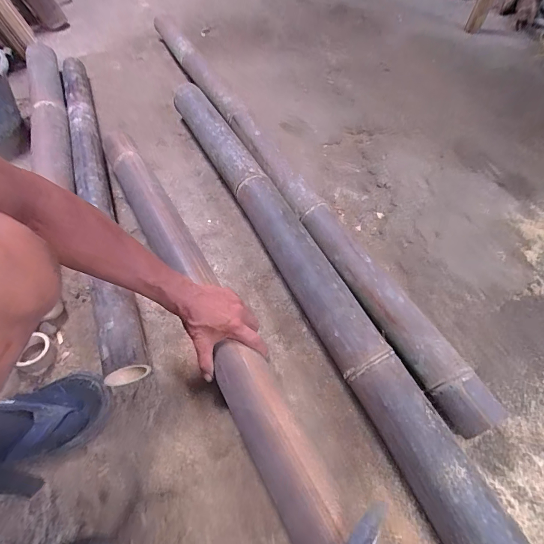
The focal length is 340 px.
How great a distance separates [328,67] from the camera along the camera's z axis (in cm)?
116.9

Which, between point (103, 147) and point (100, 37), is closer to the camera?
point (103, 147)

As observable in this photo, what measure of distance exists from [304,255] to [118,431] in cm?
42.0

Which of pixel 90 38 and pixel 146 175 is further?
pixel 90 38

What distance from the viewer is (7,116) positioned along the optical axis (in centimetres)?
89.3

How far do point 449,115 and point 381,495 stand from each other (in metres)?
0.892

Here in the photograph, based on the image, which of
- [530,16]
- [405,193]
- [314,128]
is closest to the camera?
[405,193]

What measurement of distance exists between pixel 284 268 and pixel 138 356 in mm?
296

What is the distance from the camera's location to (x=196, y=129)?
0.867 m

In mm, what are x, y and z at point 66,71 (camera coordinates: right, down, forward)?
(-623, -608, 1016)

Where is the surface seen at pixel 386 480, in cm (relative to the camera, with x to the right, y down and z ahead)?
(16.6, 30.4, 49.1)

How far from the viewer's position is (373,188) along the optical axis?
851 mm

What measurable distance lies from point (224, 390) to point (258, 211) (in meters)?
0.359

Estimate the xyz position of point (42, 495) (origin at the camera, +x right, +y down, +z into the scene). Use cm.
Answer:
(-32.8, 31.8, 46.9)

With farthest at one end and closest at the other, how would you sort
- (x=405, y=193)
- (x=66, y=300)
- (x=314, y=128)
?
(x=314, y=128)
(x=405, y=193)
(x=66, y=300)

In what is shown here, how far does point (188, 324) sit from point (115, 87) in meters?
1.030

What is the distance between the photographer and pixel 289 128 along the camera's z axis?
0.976 meters

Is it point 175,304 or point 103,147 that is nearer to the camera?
point 175,304

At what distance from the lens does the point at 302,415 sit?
53.5 cm

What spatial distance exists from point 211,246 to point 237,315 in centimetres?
25.9

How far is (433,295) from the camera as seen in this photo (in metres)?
0.666

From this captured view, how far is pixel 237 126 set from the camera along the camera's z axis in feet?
2.836

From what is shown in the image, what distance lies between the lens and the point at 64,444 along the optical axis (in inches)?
19.84
